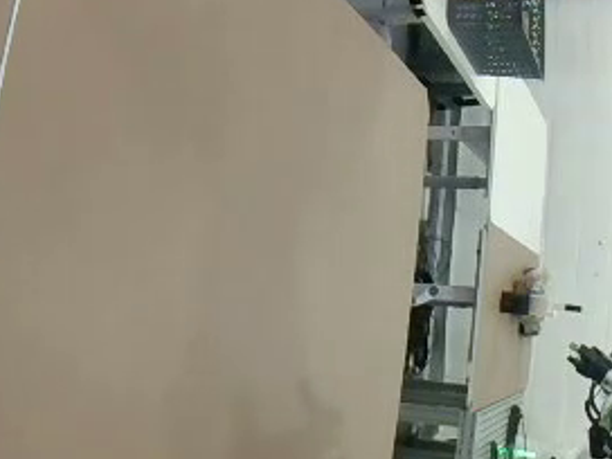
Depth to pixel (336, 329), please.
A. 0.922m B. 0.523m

A

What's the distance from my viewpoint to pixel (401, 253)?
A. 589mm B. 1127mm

B

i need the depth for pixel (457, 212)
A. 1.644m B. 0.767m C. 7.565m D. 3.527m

D

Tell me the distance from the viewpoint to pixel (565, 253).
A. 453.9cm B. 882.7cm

A

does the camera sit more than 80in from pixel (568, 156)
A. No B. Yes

B

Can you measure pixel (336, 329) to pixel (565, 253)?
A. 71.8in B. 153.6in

B

